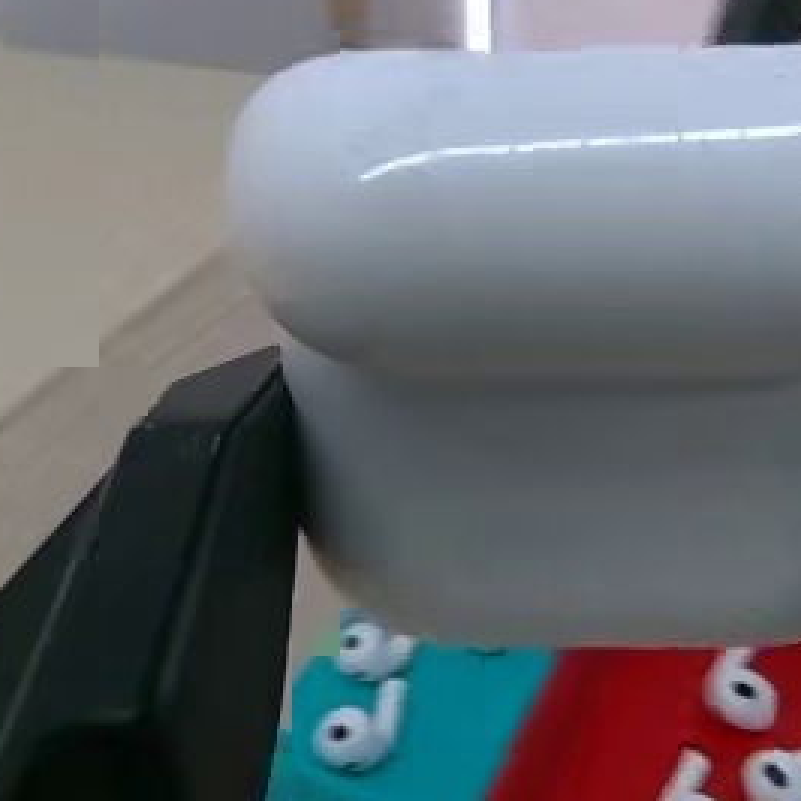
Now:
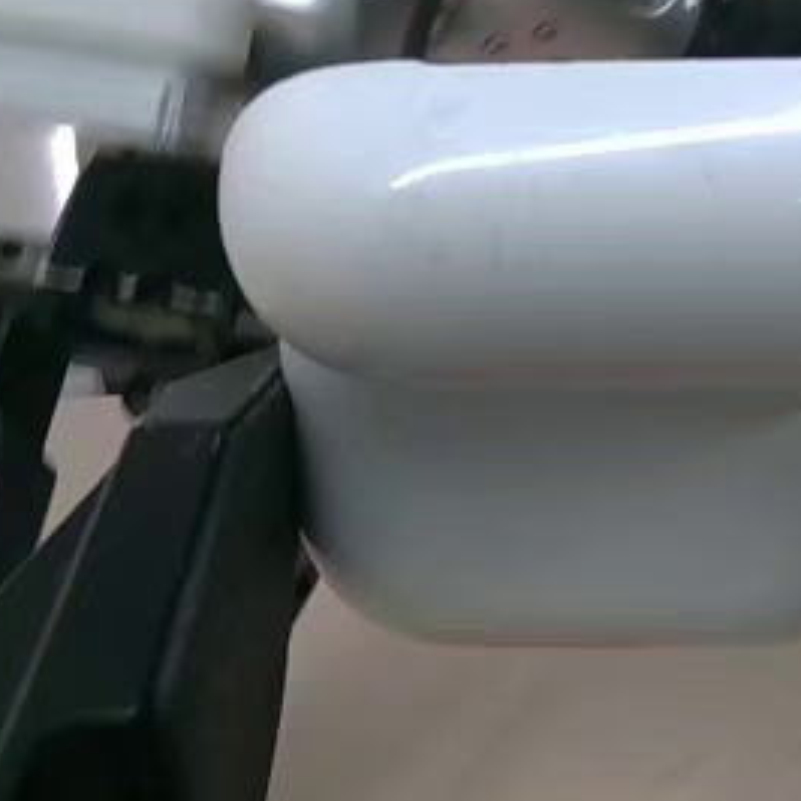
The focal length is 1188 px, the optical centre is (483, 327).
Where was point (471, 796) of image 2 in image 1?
hidden
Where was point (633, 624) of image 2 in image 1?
on the gripper
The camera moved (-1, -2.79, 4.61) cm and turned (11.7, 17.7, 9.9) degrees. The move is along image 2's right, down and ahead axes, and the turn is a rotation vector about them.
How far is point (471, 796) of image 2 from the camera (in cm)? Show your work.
Same point in image 1: hidden, so can't triangulate
Depth by eye: about 35.4 cm
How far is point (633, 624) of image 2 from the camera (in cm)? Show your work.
Same point in image 1: it moves with the camera, so can't triangulate
Depth by eye: about 9.5 cm
